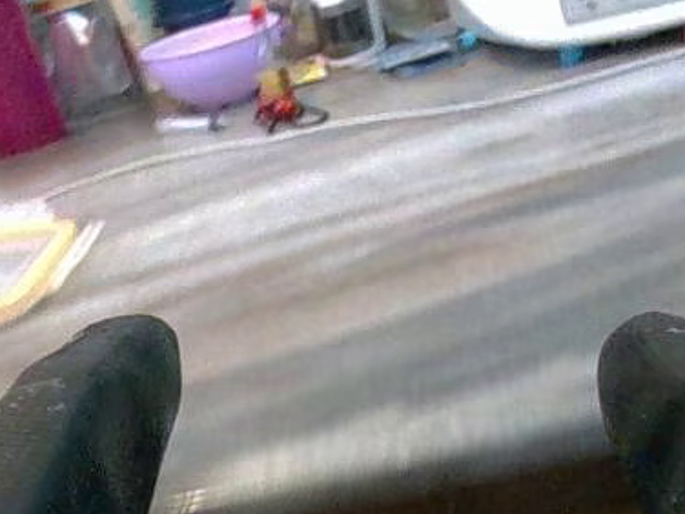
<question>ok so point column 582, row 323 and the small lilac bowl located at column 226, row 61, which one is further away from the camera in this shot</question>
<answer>The small lilac bowl located at column 226, row 61</answer>
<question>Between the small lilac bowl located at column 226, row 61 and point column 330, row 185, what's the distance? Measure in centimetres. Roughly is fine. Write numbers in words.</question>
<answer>Twenty-four centimetres</answer>
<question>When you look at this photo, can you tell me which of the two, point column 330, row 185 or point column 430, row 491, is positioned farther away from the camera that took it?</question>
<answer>Point column 330, row 185</answer>
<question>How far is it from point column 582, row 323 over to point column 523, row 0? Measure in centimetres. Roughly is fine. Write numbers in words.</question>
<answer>Thirty-six centimetres</answer>
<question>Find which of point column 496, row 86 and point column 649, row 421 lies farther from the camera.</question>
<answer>Point column 496, row 86</answer>
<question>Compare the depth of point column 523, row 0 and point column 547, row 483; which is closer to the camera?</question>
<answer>Point column 547, row 483</answer>
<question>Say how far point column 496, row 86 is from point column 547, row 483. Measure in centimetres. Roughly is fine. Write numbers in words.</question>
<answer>Thirty-eight centimetres</answer>
